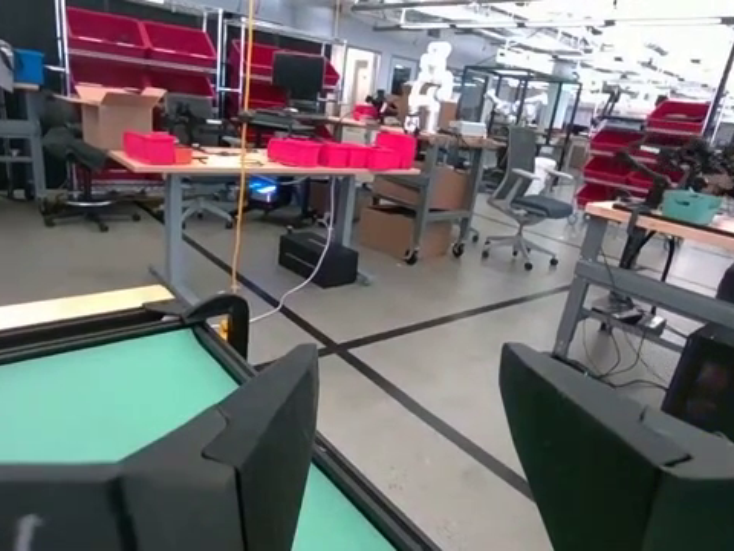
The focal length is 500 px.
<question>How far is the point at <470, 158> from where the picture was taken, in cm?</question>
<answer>Measured from the camera, the point at <470, 158> is 365.8 cm away.</answer>
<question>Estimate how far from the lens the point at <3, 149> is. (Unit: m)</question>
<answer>In camera coordinates, the point at <3, 149> has a depth of 3.346 m.</answer>
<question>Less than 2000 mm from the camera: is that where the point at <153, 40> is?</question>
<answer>no</answer>
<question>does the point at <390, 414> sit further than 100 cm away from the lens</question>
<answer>yes</answer>
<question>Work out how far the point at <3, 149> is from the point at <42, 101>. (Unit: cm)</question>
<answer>The point at <42, 101> lies at a distance from the point at <3, 149> of about 45.7 cm.</answer>
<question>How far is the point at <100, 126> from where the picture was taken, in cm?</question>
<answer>The range from the camera to the point at <100, 126> is 227.4 cm.</answer>
